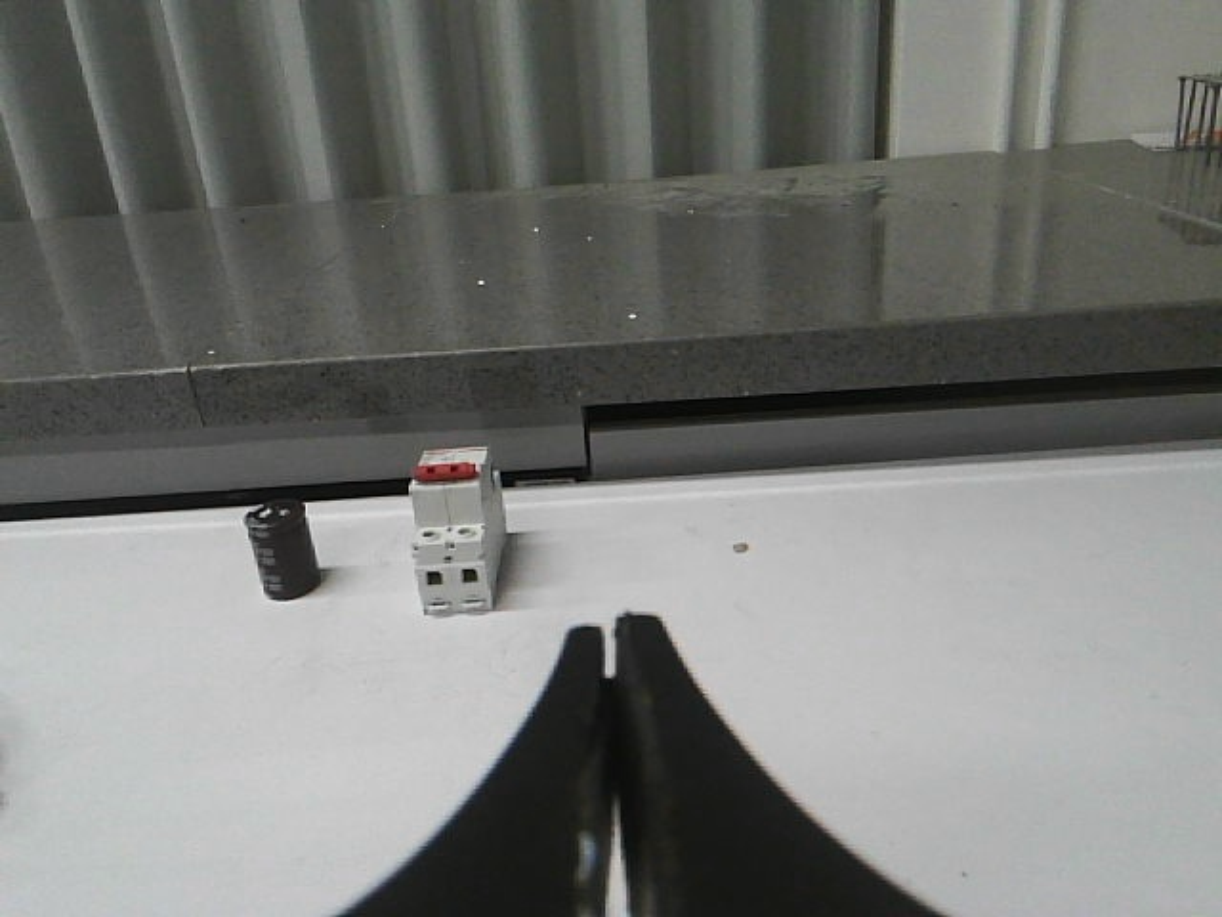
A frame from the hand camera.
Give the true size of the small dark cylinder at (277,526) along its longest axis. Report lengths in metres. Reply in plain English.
Based on the photo, the length of the small dark cylinder at (277,526) is estimated at 0.052 m.
